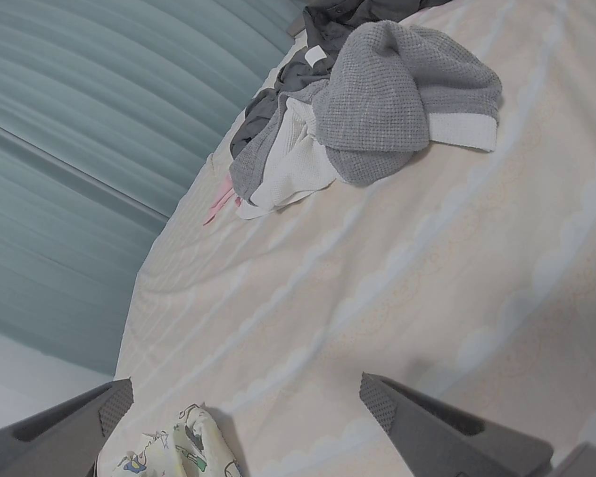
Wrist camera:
Is pixel column 51, row 125 farther from the camera than pixel column 53, row 319? Yes or no?
no

Estimate how far from the lens pixel column 438, row 348 is. Answer in millimetres. Roughly is fine.
Somewhere near 127 mm.

Given pixel column 307, row 175 and pixel column 239, row 390, return the one farther from the camera.
Pixel column 307, row 175 is the more distant one.

Give the depth of pixel column 133, row 100 relative to the camera. Answer in millimetres. Roughly is fine.
About 994 mm from the camera.

Distance between pixel column 307, row 175 and pixel column 51, row 125 please
Answer in millimetres. Roughly is fine.
Close to 1493 mm.

I'd like the distance from the camera to pixel column 144, row 99. Answer in millimetres. Roughly is fine.
1022 mm, roughly.

